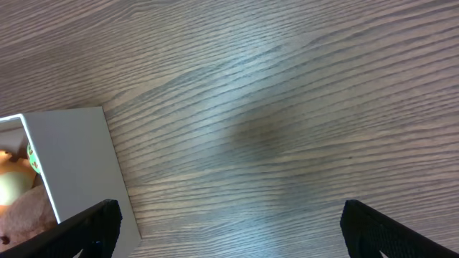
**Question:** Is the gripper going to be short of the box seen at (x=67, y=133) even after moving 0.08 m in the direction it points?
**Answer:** yes

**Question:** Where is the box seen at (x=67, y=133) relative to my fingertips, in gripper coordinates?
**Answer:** 15.8 cm left / 2.8 cm down / 13.1 cm forward

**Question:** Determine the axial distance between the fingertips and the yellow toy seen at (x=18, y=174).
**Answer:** 14.6 cm

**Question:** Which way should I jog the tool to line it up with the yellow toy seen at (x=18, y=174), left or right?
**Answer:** left

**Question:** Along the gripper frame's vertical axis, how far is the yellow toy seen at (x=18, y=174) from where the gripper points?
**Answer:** 8.8 cm down

